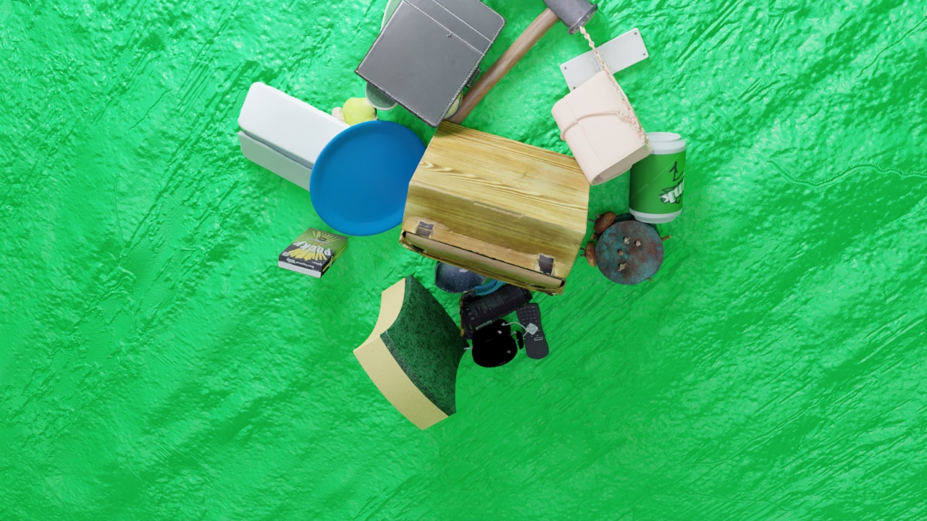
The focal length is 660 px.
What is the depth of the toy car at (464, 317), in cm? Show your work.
Edge pixels: (471, 291), (461, 336)
True span across the view ≈ 9.0 cm
Apparent span = √((471 - 461)² + (336 - 291)²) = 46 px
Depth = focal length · true span / apparent span = 660 · 9.0 / 46 = 129.1 cm
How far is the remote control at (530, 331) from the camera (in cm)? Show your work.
Edge pixels: (526, 304), (539, 359)
True span across the view ≈ 11.1 cm
Apparent span = √((539 - 526)² + (359 - 304)²) = 57 px
Depth = focal length · true span / apparent span = 660 · 11.1 / 57 = 128.5 cm
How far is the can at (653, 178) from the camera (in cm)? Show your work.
Edge pixels: (659, 132), (654, 223)
True span across the view ≈ 15.5 cm
Apparent span = √((659 - 654)² + (223 - 132)²) = 91 px
Depth = focal length · true span / apparent span = 660 · 15.5 / 91 = 112.4 cm
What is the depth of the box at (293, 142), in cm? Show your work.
Edge pixels: (250, 86), (340, 132)
True span across the view ≈ 18.2 cm
Apparent span = √((340 - 250)² + (132 - 86)²) = 101 px
Depth = focal length · true span / apparent span = 660 · 18.2 / 101 = 118.9 cm
